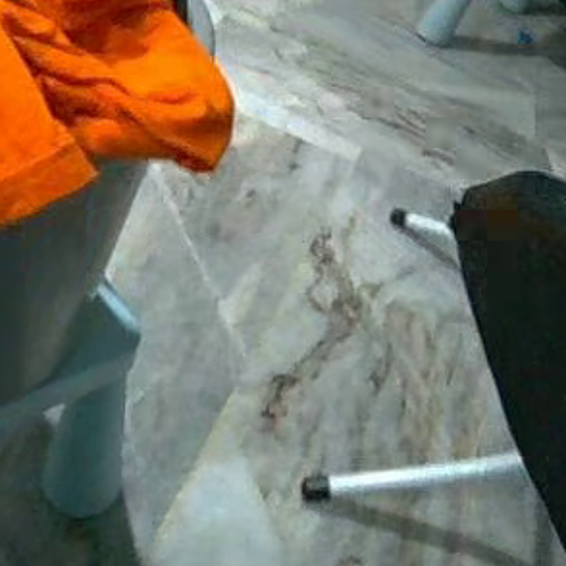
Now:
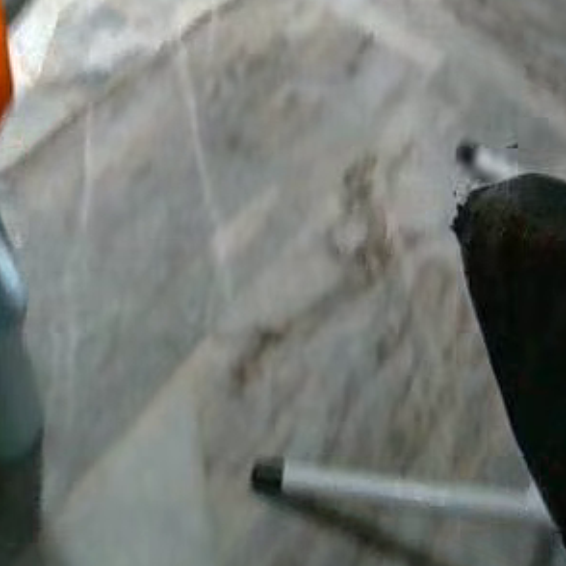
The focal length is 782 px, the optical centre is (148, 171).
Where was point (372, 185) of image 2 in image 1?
[332, 252]
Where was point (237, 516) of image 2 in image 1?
[298, 529]
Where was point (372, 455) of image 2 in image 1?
[391, 460]
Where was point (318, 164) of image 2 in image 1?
[286, 241]
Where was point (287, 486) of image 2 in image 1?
[334, 491]
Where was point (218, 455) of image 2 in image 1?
[270, 481]
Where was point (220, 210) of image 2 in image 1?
[219, 287]
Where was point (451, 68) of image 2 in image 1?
[367, 155]
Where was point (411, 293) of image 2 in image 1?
[385, 331]
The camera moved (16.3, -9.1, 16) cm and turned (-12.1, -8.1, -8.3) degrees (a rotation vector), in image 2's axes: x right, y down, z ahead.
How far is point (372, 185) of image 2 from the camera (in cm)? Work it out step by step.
Match in image 1: (332, 252)
Lens distortion: small
Without the rotation = (332, 252) rotated by (12.1, 8.1, 8.3) degrees = (450, 122)
Disparity in x = 450 - 372 = 78 px
Pixels from centre = 450 - 148 = 302 px
Depth = (focal length * move right - pixels from centre * move ahead) / disparity = (782 * 16.3 - 302 * 16) / 78 = (12746.6 - 4832) / 78 = 7914.6 / 78 = 101.5 cm
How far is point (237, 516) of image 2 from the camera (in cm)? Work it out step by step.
Match in image 1: (298, 529)
Lens distortion: small
Without the rotation = (298, 529) rotated by (12.1, 8.1, 8.3) degrees = (361, 377)
Disparity in y = 377 - 516 = -139 px
Pixels from centre = 377 - 171 = 206 px
Depth = (focal length * move down - pixels from centre * move ahead) / disparity = (782 * (-9.1) - 206 * 16) / (-139) = (-7116.2 - 3296) / (-139) = -10412.2 / (-139) = 74.9 cm
